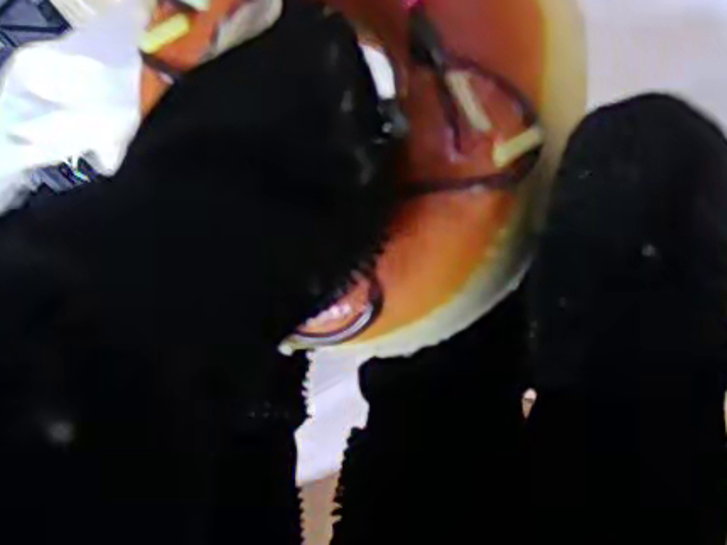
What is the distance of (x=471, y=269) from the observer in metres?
0.11

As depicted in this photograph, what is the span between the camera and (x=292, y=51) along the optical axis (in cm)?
9.3

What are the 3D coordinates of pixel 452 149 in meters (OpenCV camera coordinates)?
(0.010, -0.014, 0.110)

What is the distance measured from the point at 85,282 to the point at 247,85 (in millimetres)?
32

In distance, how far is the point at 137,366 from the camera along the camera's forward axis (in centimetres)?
6.3

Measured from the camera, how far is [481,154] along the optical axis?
10.9 centimetres

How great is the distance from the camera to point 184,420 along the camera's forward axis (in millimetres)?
65

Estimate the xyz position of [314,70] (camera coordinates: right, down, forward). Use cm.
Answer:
(-0.5, -1.9, 9.2)

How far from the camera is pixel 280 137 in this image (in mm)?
86

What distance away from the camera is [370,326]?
0.12 m

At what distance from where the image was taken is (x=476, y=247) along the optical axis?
11.1 centimetres

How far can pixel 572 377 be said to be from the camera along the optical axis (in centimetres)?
9.8

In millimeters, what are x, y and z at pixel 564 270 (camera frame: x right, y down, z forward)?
(21, 0, 99)
